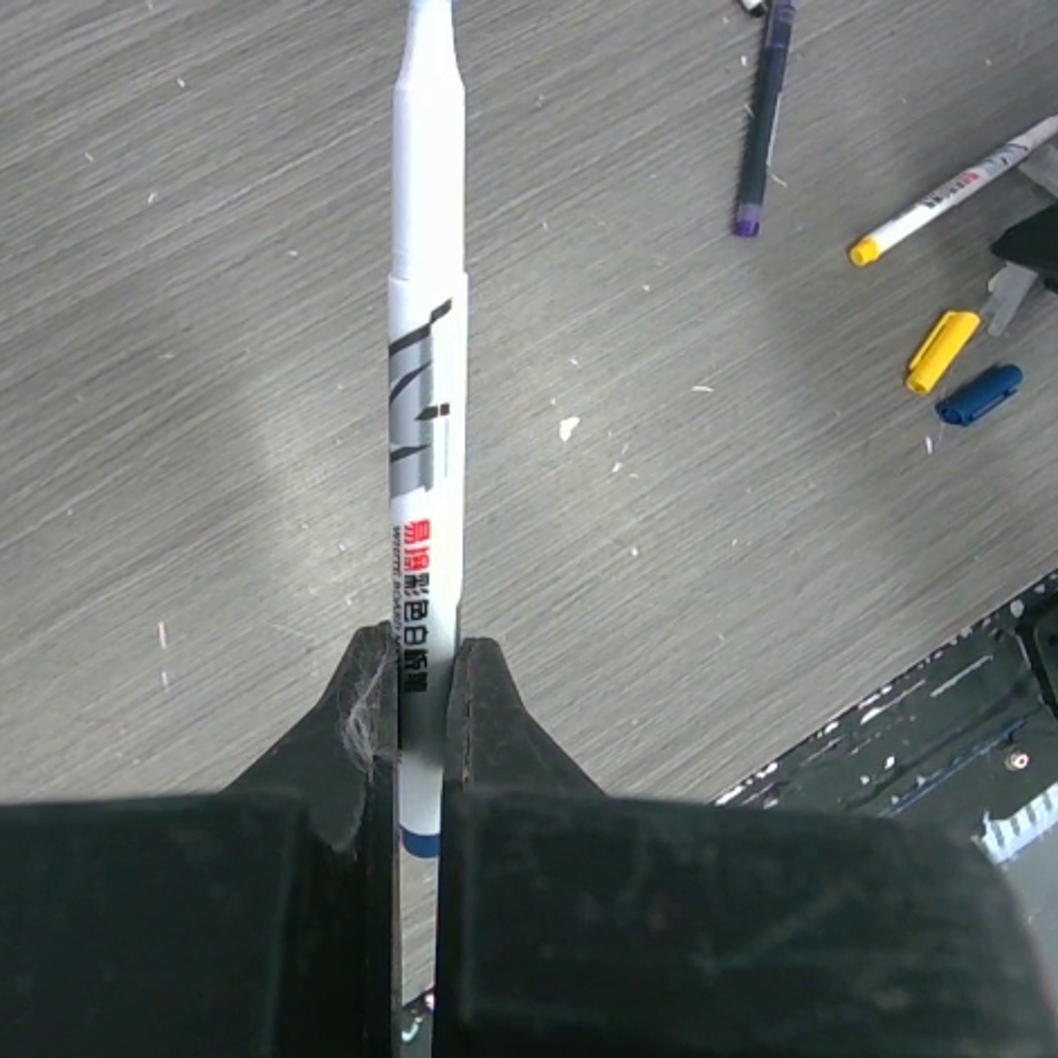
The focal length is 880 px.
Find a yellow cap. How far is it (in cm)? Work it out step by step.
Pixel: (958, 326)
Opposite edges: (910, 389), (969, 310)
Apparent span = √((969 − 910)² + (389 − 310)²) = 99 px
Actual span ≈ 4.4 cm
Depth = focal length × actual span ÷ apparent span = 880 × 4.4 ÷ 99 = 39.1 cm
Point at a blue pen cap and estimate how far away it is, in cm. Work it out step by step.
Pixel: (982, 394)
Opposite edges: (944, 420), (1019, 371)
Apparent span = √((1019 − 944)² + (420 − 371)²) = 90 px
Actual span ≈ 4.3 cm
Depth = focal length × actual span ÷ apparent span = 880 × 4.3 ÷ 90 = 42.0 cm
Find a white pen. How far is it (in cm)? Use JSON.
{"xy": [430, 99], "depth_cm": 9.6}
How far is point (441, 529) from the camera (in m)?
0.119
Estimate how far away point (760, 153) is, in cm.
36.5
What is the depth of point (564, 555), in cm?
37.7
